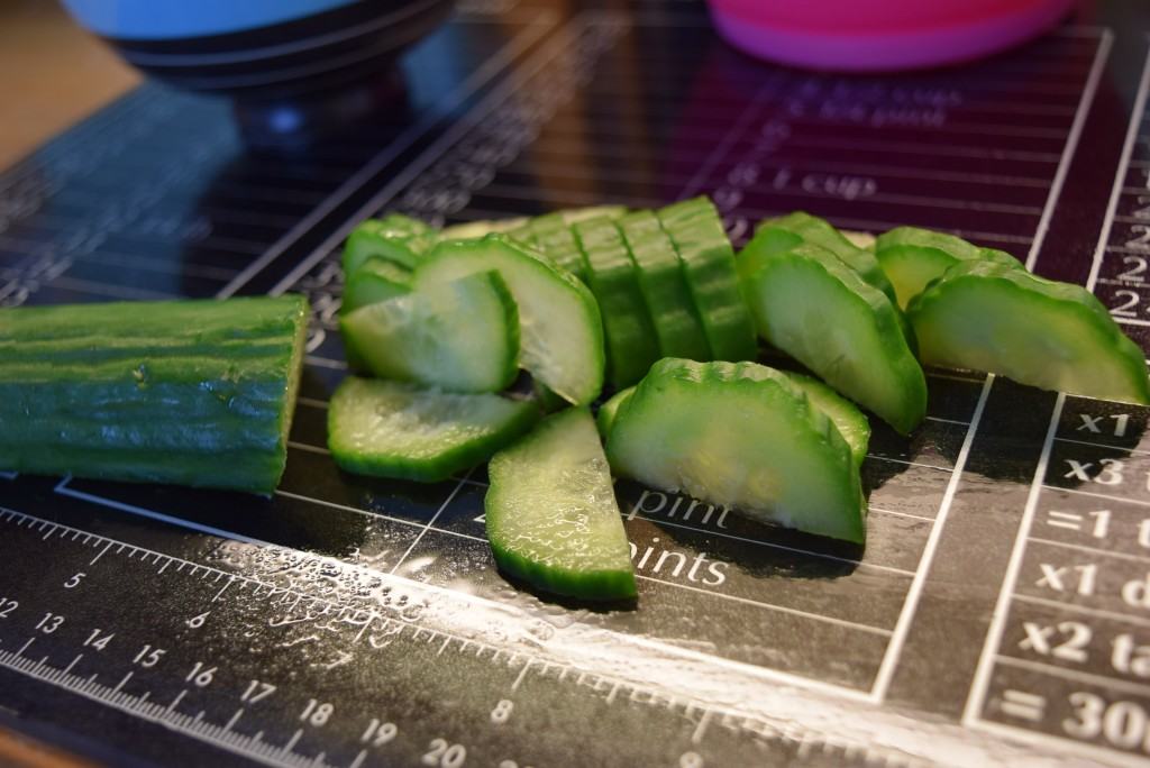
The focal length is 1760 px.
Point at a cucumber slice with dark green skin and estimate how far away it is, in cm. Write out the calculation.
Position in the image: (738, 445)
Endpoints: (628, 401), (863, 500)
Size in pixels = √((863 − 628)² + (500 − 401)²) = 255 px
Actual size ≈ 4.2 cm
Depth = focal length × actual size ÷ size in pixels = 1760 × 4.2 ÷ 255 = 29.0 cm
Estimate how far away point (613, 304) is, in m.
0.32
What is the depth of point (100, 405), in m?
0.33
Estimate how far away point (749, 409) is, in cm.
28.6
